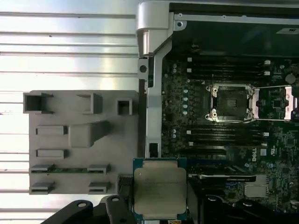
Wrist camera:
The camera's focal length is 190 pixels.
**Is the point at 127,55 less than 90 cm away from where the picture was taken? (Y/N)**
Y

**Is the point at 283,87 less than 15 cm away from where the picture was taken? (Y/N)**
N

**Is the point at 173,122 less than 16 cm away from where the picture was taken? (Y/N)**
N

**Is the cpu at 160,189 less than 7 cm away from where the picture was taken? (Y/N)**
N

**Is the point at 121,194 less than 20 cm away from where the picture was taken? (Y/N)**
Y

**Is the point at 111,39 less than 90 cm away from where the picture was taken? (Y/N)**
Y

